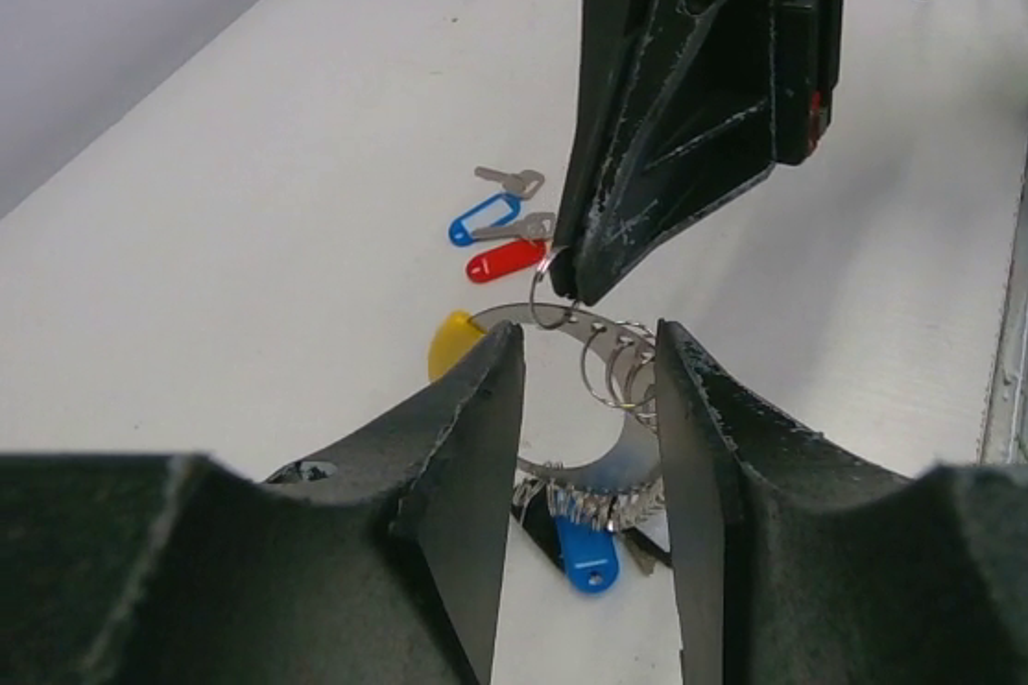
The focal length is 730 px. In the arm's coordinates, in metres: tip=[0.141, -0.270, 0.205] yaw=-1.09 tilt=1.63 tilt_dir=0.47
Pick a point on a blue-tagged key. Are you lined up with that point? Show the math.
Blue-tagged key: pixel (587, 552)
Going straight down, the gripper lands at: (689, 613)
Error right in the image ≈ -0.039 m
Error up in the image ≈ 0.023 m
Image right, in the arm's axes = (cos(yaw), sin(yaw)) = (cos(-1.09), sin(-1.09)) = (0.462, -0.887)
Image up, in the arm's axes = (-sin(yaw), cos(yaw)) = (0.887, 0.462)
Move = error right * image right + error up * image up = -0.039 * (0.462, -0.887) + 0.023 * (0.887, 0.462) = (0.002, 0.045) m
Goal = tip + move = (0.141, -0.270) + (0.002, 0.045) = (0.143, -0.225) m
Length of the move = sqrt(0.002^2 + 0.045^2) = 0.045 m
Lined up (within 0.02 m)? 0.045 >= 0.02, so no
